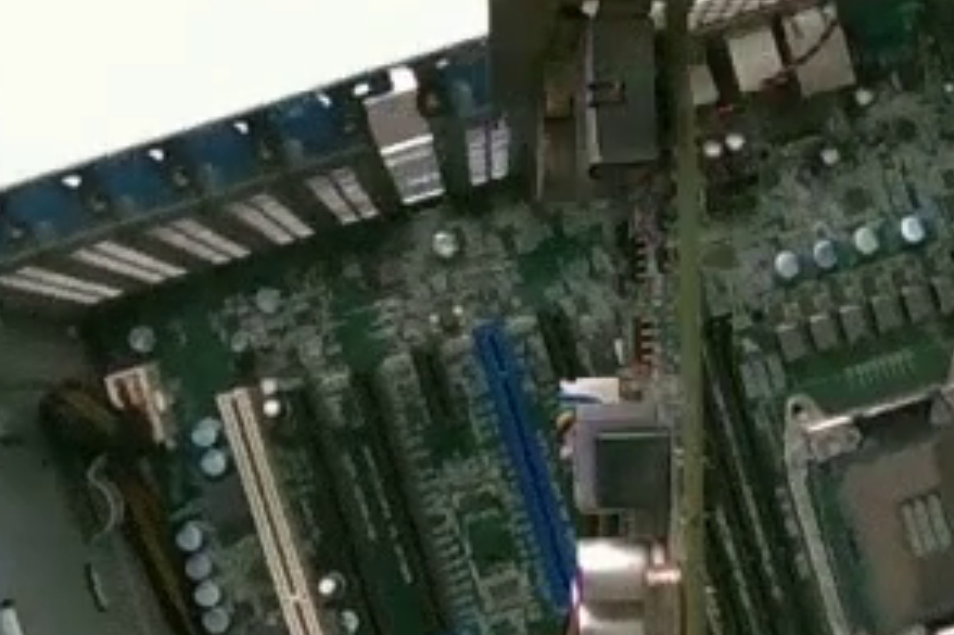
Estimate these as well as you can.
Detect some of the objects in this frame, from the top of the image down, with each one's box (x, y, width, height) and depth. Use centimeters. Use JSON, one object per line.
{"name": "blue object", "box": [436, 46, 59, 74], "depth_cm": 29.6}
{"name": "blue object", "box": [270, 94, 91, 66], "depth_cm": 29.2}
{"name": "blue object", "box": [182, 124, 75, 68], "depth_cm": 29.0}
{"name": "blue object", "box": [91, 150, 91, 62], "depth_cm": 28.8}
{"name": "blue object", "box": [7, 179, 91, 62], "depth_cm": 29.0}
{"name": "blue object", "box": [472, 322, 104, 293], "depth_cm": 40.3}

